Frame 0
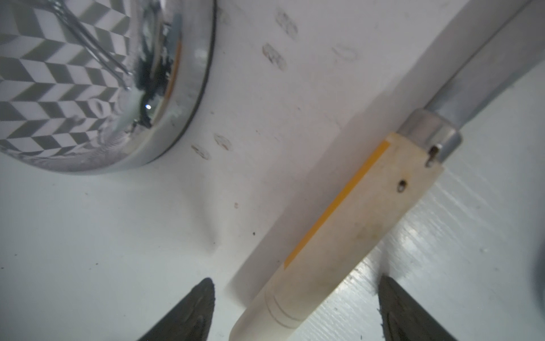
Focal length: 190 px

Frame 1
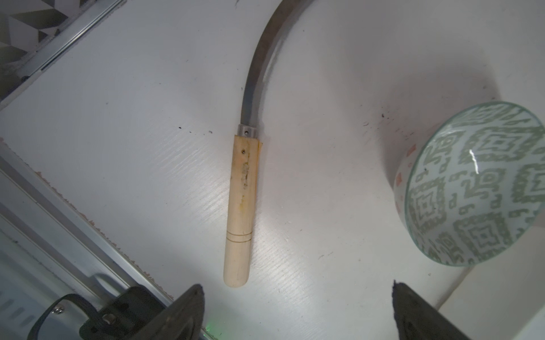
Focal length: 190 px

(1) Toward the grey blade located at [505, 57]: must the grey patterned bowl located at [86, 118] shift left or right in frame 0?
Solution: Right
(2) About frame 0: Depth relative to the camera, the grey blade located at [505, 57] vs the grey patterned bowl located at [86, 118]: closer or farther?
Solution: Closer
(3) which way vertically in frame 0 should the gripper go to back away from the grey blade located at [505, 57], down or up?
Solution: Down
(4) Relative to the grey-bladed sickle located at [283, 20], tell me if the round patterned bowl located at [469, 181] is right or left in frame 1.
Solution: Right
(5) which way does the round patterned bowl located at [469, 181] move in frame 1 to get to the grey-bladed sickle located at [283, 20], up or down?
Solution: Up
